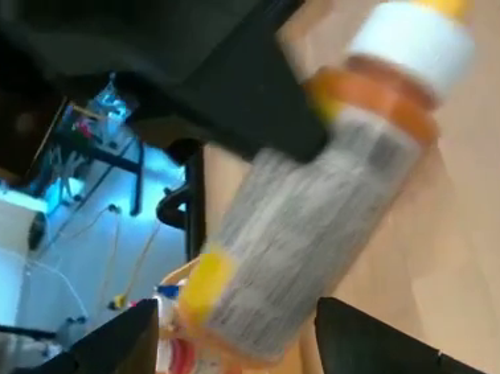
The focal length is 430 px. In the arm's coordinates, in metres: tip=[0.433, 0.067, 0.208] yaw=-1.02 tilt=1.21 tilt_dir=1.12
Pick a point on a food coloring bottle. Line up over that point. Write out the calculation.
Food coloring bottle: at (292, 225)
Where the gripper would land: (243, 316)
Offset right in the image ≈ 0.022 m
Offset up in the image ≈ 0.016 m
Image right, in the arm's axes = (cos(yaw), sin(yaw)) = (cos(-1.02), sin(-1.02)) = (0.523, -0.852)
Image up, in the arm's axes = (-sin(yaw), cos(yaw)) = (0.852, 0.523)
Move = offset right · image right + offset up · image up = 0.022 · (0.523, -0.852) + 0.016 · (0.852, 0.523) = (0.025, -0.010) m
Target = tip + move = (0.433, 0.067) + (0.025, -0.010) = (0.458, 0.057) m
Length of the move = √(0.025² + (-0.010)²) = 0.027 m
Lined up already (within 0.02 m)? 0.027 ≥ 0.02, so no
